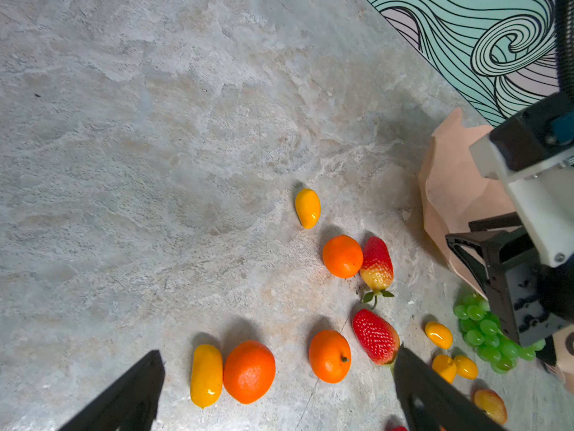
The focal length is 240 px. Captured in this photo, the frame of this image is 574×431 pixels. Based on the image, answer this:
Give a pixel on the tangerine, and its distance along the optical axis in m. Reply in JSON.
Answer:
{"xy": [249, 372], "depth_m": 0.182}

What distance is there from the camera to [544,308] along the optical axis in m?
0.174

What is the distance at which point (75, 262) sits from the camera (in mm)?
167

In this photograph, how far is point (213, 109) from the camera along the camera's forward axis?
0.786 feet

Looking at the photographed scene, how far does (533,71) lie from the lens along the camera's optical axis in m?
0.490

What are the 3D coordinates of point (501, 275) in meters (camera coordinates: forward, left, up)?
(0.179, -0.155, -0.041)

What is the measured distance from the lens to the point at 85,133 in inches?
7.28

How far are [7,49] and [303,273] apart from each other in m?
0.291

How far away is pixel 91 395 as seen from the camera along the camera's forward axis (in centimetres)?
15.8

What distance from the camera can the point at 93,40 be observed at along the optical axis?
7.89 inches

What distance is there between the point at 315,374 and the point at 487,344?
26.2 centimetres

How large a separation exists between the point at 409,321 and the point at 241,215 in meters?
0.251

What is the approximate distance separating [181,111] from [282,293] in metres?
0.189

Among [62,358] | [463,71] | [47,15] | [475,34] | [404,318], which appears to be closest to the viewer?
[62,358]

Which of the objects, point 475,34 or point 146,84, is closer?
point 146,84

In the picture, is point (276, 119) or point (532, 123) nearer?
point (532, 123)

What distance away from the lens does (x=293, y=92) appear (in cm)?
29.3

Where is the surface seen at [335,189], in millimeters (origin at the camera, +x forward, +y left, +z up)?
(296, -58, 29)
